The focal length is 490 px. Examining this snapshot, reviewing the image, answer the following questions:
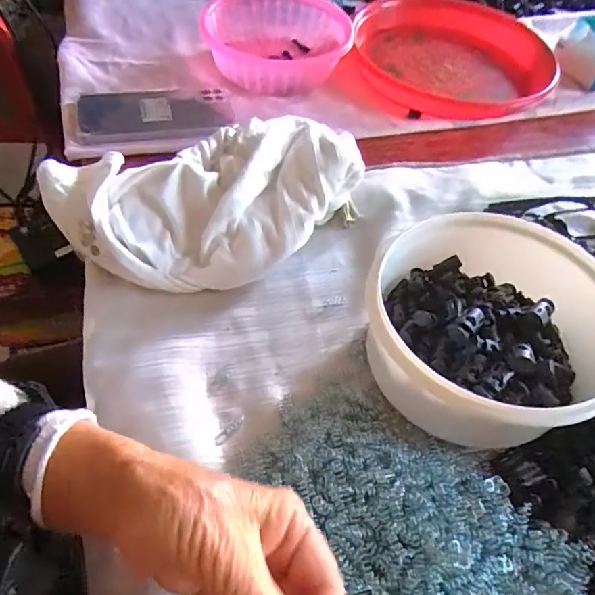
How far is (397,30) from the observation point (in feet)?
2.52

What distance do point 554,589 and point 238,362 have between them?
0.808 feet

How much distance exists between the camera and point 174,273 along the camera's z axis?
1.303 ft

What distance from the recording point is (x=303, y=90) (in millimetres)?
620

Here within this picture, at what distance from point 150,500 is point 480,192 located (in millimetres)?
409

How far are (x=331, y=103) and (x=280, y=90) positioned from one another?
2.83 inches

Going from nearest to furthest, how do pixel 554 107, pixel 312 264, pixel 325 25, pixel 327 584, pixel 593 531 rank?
pixel 327 584, pixel 593 531, pixel 312 264, pixel 554 107, pixel 325 25

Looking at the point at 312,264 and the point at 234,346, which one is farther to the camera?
the point at 312,264

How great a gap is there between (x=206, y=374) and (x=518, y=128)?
0.48 meters

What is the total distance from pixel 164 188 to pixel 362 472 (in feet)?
0.89

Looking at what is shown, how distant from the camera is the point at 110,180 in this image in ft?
1.37

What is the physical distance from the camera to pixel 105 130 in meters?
0.55

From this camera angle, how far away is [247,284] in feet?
1.35

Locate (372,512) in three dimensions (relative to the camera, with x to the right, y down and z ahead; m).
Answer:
(0.044, 0.130, 0.283)

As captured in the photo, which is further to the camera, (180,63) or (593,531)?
(180,63)

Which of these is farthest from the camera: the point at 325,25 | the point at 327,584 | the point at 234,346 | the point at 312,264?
the point at 325,25

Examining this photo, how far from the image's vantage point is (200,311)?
39.4cm

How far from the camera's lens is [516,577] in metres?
0.28

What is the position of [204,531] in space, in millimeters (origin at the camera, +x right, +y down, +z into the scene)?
(-39, 98, 192)

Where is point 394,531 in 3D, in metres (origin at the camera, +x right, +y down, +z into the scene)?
(0.056, 0.138, 0.277)

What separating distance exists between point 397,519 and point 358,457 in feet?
0.14

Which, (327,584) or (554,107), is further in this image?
(554,107)

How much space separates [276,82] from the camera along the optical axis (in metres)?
0.60
